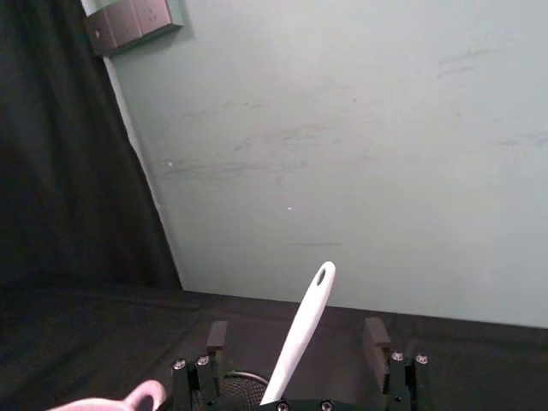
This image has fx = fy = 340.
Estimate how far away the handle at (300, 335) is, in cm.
19.2
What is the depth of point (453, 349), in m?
0.343
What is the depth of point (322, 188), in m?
0.735
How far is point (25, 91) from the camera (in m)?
0.772
